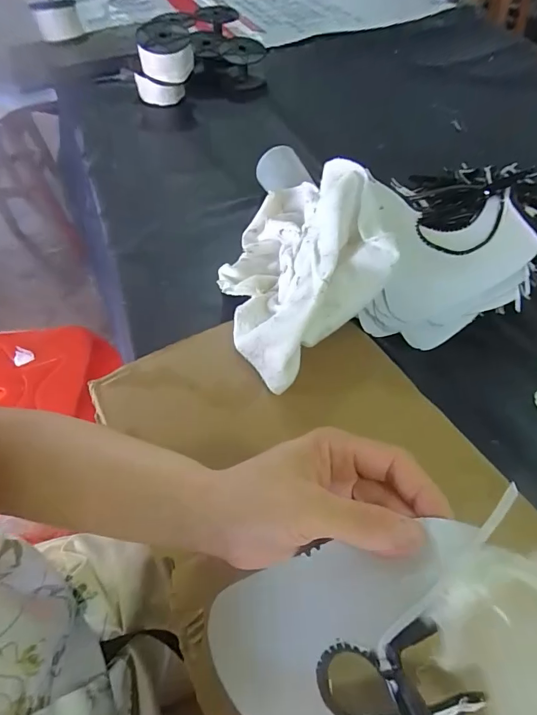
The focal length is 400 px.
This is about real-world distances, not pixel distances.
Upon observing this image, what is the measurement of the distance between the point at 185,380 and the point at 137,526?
0.185m

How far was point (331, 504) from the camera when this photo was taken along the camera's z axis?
0.194m

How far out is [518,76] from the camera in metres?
0.878

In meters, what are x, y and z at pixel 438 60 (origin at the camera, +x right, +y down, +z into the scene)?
(0.400, -0.695, 0.926)

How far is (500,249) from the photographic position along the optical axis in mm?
406

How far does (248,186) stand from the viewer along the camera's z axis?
644 millimetres

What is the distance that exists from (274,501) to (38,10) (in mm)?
1069

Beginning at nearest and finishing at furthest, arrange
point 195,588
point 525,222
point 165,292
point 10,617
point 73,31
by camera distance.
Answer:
point 10,617
point 195,588
point 525,222
point 165,292
point 73,31

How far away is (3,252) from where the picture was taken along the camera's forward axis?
184.7 cm

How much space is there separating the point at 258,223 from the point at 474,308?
11.63 inches

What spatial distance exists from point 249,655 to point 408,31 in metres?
1.329

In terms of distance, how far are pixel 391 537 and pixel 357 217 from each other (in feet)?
1.093

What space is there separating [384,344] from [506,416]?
14.3cm

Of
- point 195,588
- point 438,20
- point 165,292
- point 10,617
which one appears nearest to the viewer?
point 10,617

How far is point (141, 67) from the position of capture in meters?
0.750

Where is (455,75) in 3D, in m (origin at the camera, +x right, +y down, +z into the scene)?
(0.436, -0.655, 0.917)

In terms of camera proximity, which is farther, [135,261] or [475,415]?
[135,261]

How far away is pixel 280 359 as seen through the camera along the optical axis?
0.386 metres

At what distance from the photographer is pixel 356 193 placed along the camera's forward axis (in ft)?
1.393

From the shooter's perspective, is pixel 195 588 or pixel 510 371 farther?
pixel 510 371

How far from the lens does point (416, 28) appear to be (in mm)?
1015

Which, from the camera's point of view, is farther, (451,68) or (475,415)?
(451,68)

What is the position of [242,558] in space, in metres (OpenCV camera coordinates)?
(-0.014, 0.108, 0.218)
